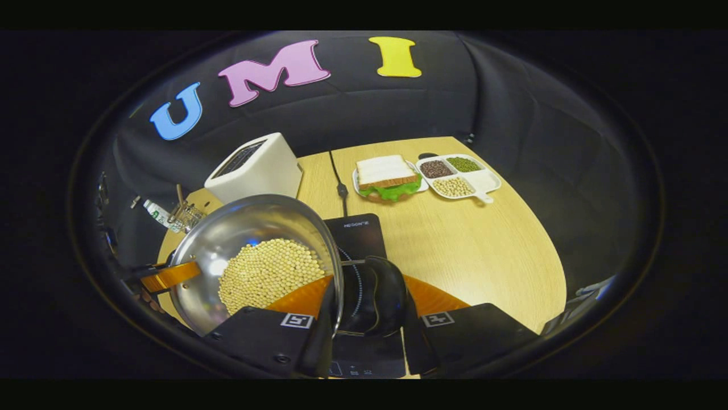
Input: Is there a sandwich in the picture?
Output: Yes, there is a sandwich with green lettuce.
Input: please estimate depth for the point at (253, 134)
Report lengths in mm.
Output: 433 mm
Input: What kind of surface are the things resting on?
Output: They are on a pale wooden tabletop.
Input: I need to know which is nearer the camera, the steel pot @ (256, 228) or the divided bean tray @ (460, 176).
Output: the steel pot
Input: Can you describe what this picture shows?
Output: Through a round fisheye view, a gripper is near a metal pot of yellowish beans on a wooden table, with a white toaster, a sandwich and a divided tray of beans behind it, and large colourful letters on a dark backdrop.
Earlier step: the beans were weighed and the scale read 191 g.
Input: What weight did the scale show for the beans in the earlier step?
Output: The scale showed 191 g.
